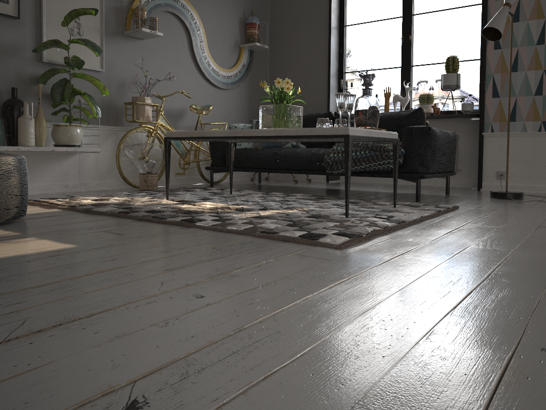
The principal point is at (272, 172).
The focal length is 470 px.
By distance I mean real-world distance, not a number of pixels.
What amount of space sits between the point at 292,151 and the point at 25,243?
2754 millimetres

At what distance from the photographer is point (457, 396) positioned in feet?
2.33

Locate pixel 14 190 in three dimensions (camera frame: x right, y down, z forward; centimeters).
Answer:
(-126, 9, 229)

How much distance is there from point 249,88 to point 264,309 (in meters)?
5.23

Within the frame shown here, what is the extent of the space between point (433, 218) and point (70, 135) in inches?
112

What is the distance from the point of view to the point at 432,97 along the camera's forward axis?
5277mm

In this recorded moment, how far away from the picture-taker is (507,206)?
11.3 feet

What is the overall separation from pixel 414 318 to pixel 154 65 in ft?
14.2

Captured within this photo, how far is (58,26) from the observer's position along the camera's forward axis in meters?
3.98

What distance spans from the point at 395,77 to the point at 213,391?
3869 centimetres

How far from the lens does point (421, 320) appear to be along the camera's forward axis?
3.41 ft

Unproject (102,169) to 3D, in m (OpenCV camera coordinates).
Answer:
(-1.59, -0.03, 4.39)

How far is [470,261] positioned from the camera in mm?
1626

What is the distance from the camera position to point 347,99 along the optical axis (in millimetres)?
2936

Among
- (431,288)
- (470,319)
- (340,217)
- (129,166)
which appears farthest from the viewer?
(129,166)

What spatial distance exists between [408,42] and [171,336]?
5.25 meters

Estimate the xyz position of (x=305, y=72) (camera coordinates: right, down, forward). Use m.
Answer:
(0.42, -1.29, 6.11)

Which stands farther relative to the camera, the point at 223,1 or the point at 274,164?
the point at 223,1

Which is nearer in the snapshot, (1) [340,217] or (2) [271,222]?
(2) [271,222]

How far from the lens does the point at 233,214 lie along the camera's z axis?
2.63 meters

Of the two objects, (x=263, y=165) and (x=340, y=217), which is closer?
(x=340, y=217)

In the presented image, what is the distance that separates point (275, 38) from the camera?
636cm

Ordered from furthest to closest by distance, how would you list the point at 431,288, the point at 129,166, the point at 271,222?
1. the point at 129,166
2. the point at 271,222
3. the point at 431,288
